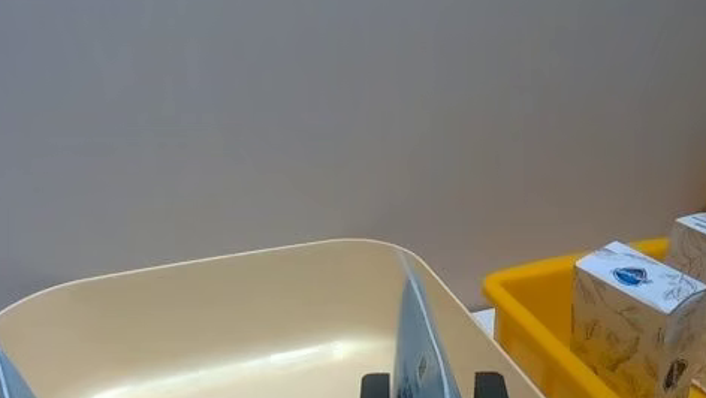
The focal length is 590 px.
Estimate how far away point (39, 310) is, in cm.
33.1
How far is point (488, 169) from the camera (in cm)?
41.5
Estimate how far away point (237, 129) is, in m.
0.341
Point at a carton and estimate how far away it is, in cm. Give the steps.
Location: (639, 308)
Endpoints: (572, 324), (692, 347)
Size in the image = sqrt((692 - 572)**2 + (347 - 324)**2) = 122 px
True size ~ 6.4 cm
Distance from the camera = focal length * true size / size in the image = 590 * 6.4 / 122 = 31.0 cm
